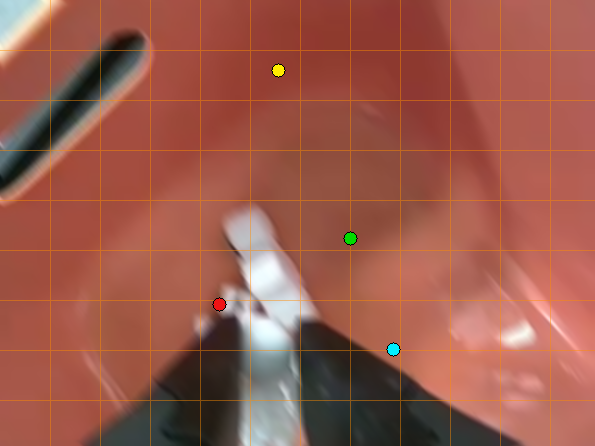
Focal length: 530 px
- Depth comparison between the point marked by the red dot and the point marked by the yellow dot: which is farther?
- Looks like the point marked by the red dot.
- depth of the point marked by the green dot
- Maybe 14.4 cm.
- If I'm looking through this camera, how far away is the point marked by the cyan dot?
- Depth: 14.2 cm.
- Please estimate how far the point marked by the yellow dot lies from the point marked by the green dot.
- Approximately 4.8 cm.
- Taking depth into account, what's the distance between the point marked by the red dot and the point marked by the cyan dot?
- I'd say 4.9 cm.
